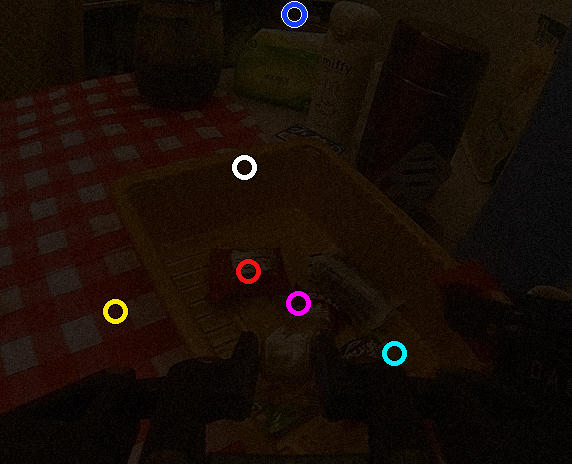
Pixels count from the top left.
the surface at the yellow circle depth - 30 centimeters.
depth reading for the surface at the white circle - 38 centimeters.
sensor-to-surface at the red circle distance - 32 centimeters.
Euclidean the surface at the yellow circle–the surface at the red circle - 11 centimeters.
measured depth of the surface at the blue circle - 116 centimeters.
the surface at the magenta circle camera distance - 32 centimeters.
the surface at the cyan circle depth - 29 centimeters.
